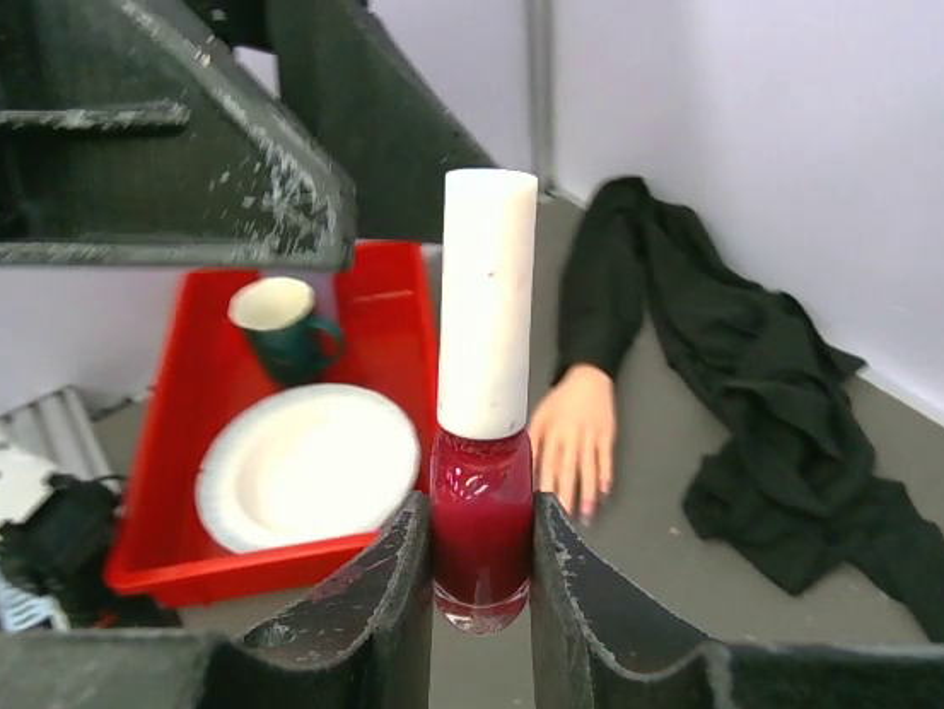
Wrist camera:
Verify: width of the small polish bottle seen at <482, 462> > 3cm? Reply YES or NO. NO
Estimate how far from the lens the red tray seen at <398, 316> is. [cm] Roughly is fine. 85cm
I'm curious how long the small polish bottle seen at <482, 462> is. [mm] 88mm
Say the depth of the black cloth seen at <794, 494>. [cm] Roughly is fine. 57cm
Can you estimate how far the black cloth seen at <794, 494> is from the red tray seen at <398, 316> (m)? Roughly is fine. 0.51m
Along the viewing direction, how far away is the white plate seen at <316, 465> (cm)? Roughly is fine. 66cm
